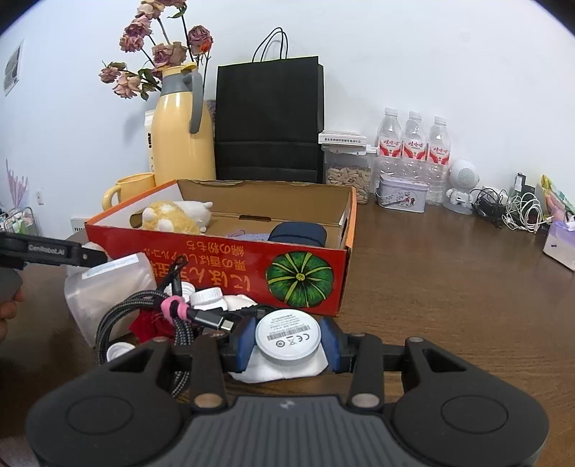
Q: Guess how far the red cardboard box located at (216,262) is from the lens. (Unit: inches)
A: Around 9.5 in.
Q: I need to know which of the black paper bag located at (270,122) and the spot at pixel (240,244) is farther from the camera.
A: The black paper bag located at (270,122).
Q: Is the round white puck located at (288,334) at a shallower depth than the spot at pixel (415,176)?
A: Yes.
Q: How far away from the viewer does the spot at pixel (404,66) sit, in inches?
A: Around 19.1 in.
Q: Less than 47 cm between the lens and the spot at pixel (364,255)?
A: Yes.
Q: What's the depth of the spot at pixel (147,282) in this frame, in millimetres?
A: Around 203 mm.
